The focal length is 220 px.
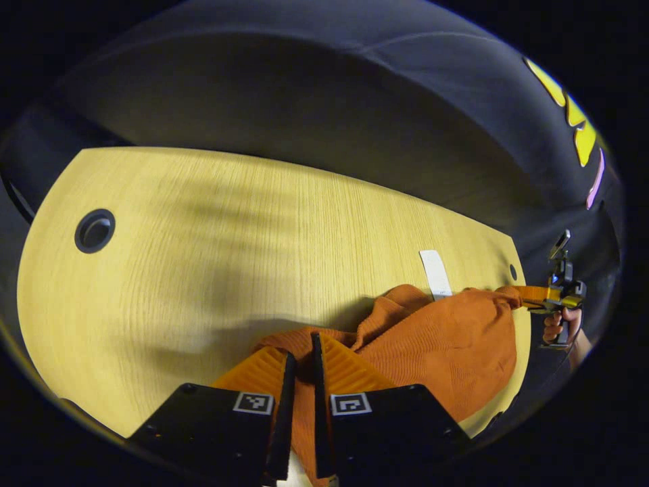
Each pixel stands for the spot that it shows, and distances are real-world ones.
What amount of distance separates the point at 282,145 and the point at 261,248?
13.2 centimetres

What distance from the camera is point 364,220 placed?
0.277 metres

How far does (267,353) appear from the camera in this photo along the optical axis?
11.4cm

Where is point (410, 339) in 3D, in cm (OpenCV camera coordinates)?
(9.5, 11.6, 20.0)

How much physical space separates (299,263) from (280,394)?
0.160m

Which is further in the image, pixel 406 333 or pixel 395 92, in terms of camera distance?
pixel 406 333

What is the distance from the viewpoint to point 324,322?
209 mm

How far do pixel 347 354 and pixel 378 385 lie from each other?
37 millimetres

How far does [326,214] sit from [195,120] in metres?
0.195

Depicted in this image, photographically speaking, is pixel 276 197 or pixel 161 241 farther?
pixel 276 197

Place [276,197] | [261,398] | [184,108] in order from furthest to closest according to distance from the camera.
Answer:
[276,197]
[184,108]
[261,398]

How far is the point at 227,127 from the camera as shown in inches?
6.93

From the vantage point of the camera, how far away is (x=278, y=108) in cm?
15.9

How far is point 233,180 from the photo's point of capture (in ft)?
0.740

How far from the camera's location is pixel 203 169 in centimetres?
21.4

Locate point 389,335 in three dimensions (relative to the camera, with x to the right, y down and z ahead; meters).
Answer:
(0.067, 0.104, 0.194)

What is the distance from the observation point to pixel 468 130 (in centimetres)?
17.3

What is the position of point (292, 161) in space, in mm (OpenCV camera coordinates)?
(-39, -116, 251)

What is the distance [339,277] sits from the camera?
0.772 feet

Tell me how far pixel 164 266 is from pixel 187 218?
62mm

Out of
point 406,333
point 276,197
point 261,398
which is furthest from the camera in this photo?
point 276,197

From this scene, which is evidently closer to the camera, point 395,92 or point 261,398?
point 261,398

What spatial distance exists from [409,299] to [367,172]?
195mm
